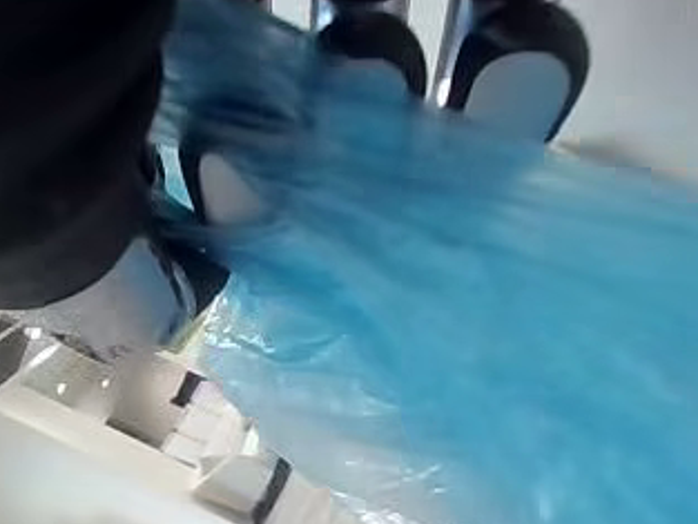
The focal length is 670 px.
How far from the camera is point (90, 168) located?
73 mm

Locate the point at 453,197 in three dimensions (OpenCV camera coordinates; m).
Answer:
(0.017, -0.011, 0.118)

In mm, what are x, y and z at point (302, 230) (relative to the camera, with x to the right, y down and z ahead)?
(-8, -6, 119)

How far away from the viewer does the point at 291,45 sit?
115mm

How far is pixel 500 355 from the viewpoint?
0.116 metres

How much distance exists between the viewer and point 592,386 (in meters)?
0.112

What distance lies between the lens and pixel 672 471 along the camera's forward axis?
0.366 feet

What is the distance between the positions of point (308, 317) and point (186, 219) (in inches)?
1.19

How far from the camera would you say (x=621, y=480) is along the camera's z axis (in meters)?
0.114

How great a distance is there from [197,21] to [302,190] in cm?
3.2

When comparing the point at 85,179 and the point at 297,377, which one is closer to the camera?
the point at 85,179

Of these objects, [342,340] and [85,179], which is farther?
[342,340]

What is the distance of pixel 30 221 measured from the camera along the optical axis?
72 mm

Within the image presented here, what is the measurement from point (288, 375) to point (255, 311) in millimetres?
16

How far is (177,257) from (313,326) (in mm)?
30

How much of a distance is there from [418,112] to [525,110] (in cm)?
2.1

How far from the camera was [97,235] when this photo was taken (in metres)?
0.083

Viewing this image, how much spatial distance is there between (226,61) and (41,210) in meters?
0.049

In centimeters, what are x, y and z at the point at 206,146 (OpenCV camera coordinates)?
(-2.5, -2.0, 11.5)

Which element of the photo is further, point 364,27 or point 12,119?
point 364,27

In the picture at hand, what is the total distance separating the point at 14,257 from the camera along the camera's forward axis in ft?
0.252
